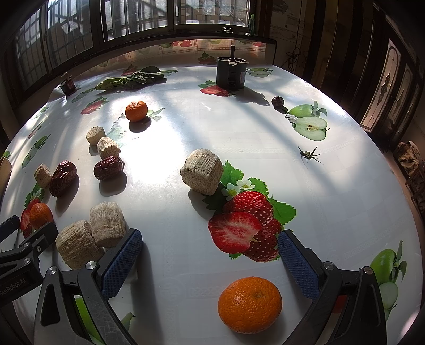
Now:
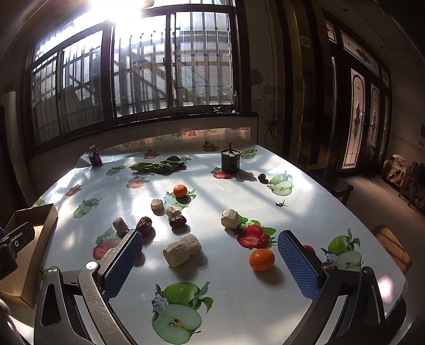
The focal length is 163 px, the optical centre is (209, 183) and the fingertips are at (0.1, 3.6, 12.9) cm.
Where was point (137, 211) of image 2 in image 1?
[75, 148]
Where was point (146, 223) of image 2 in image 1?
[60, 175]
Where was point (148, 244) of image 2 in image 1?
[63, 211]
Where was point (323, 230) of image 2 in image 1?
[370, 231]
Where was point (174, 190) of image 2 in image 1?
[126, 110]
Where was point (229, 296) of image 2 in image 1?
out of view
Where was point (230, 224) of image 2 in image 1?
[200, 186]
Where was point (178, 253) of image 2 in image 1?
[73, 254]
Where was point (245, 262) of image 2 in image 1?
[213, 294]
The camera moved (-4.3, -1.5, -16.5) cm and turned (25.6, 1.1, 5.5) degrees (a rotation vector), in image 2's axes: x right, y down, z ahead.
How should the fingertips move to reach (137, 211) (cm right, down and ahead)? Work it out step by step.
In image 1: (75, 148)
Lens distortion: too large to triangulate
Estimated depth ≈ 33.6 cm
Right of the camera ≈ -16.1 cm
Down from the camera ≈ 6.3 cm
From the fingertips = (right, down, depth) − fingertips = (-16.1, 6.3, 33.6) − (0.1, 3.6, 12.9) = (-16.2, 2.7, 20.7) cm
If I closed now, would that point be between the fingertips? no
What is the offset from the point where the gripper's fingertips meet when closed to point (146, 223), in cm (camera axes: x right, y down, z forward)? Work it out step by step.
In image 1: (60, 175)
Lens distortion: too large to triangulate
Estimated depth ≈ 27.1 cm
Right of the camera ≈ -11.4 cm
Down from the camera ≈ 7.3 cm
From the fingertips = (right, down, depth) − fingertips = (-11.4, 7.3, 27.1) − (0.1, 3.6, 12.9) = (-11.5, 3.7, 14.2) cm
If I closed now, would that point be between the fingertips? no
